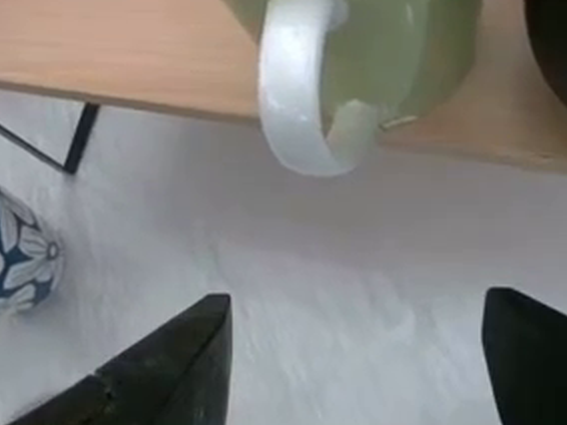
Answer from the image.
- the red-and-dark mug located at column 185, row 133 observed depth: Not in view.
